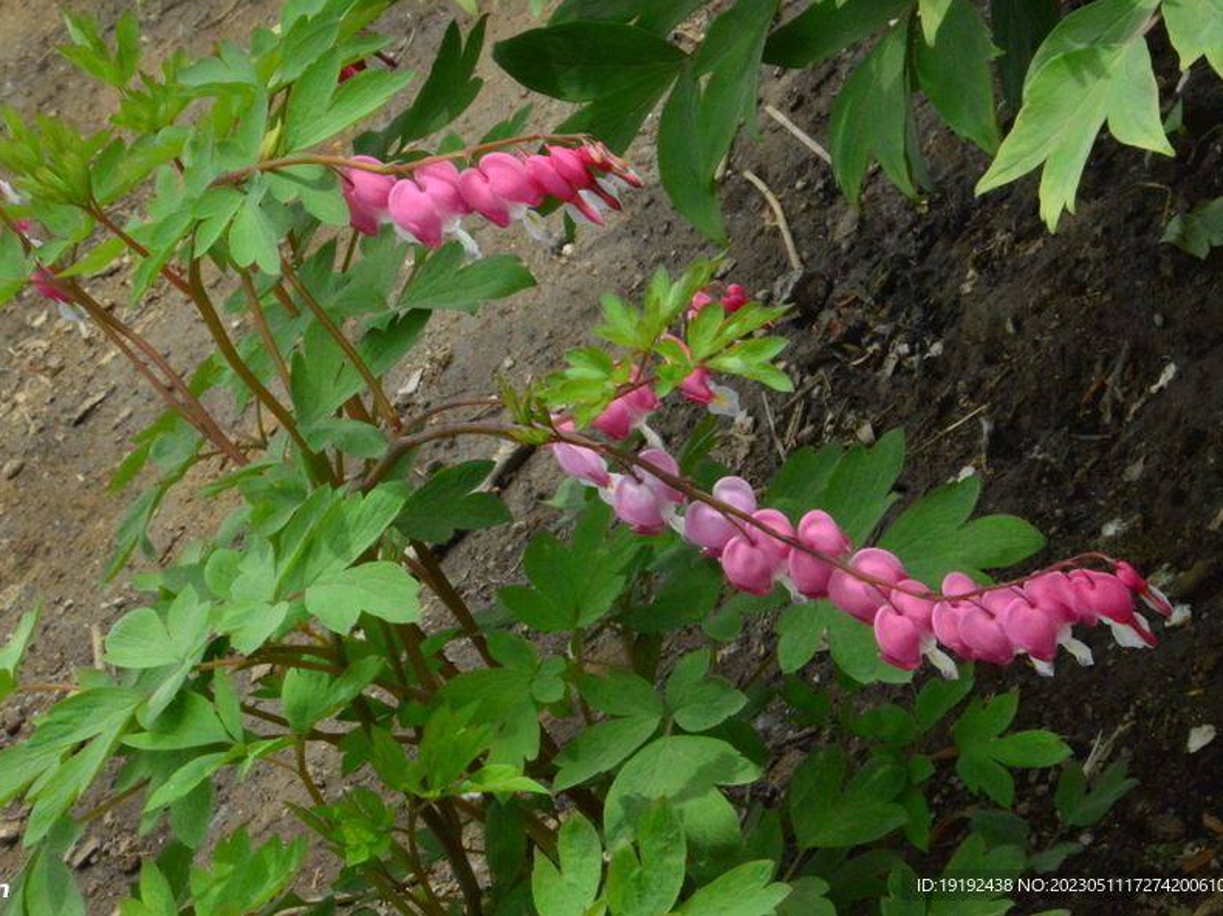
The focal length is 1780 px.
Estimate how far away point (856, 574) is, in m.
0.64
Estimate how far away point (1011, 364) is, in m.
1.00
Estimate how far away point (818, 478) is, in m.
0.74
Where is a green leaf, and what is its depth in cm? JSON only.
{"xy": [1084, 98], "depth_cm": 67.0}
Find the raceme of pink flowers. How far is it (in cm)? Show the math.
Position in the image: (873, 574)
Edges: (559, 464), (1149, 645)
Size in the image = √((1149 - 559)² + (645 - 464)²) = 617 px
True size ≈ 22.1 cm
Distance from the camera = focal length · true size / size in the image = 1780 · 22.1 / 617 = 63.8 cm
